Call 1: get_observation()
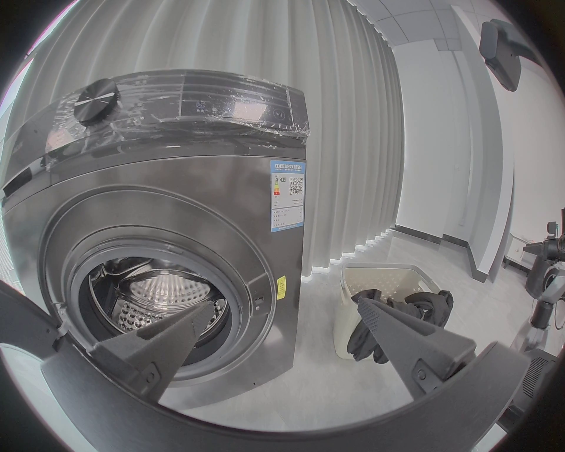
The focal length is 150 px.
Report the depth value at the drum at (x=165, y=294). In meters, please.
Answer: 0.415
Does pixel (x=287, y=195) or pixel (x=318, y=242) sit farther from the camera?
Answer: pixel (x=318, y=242)
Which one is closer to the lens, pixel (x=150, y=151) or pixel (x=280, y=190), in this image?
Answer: pixel (x=150, y=151)
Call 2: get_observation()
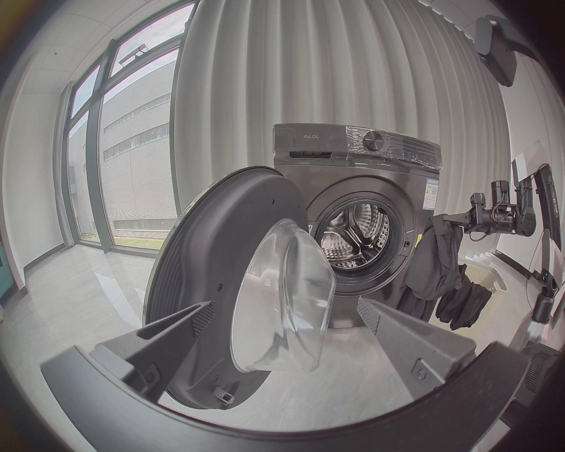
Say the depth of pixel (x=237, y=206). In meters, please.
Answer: 0.141
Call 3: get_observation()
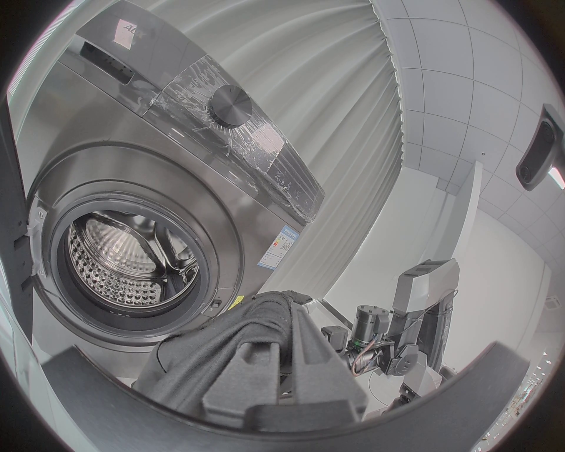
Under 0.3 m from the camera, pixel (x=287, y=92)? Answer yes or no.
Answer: No
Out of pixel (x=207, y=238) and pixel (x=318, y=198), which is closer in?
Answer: pixel (x=207, y=238)
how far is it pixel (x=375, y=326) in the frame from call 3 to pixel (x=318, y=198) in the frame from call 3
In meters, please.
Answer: 0.288
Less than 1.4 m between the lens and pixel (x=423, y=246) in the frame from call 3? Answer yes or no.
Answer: No
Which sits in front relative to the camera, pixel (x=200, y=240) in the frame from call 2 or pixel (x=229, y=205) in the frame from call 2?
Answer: pixel (x=200, y=240) in the frame from call 2
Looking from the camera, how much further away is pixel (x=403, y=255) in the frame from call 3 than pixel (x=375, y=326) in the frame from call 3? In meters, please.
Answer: 1.781
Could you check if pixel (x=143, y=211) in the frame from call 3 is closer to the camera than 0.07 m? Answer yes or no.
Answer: No
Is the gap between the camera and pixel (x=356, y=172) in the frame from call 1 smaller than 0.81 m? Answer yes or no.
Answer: No
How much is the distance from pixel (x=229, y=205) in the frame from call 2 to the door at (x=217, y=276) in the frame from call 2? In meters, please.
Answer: 0.065
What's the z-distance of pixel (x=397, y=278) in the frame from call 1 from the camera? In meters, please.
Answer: 0.577
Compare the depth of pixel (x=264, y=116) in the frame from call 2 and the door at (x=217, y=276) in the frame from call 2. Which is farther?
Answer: pixel (x=264, y=116) in the frame from call 2
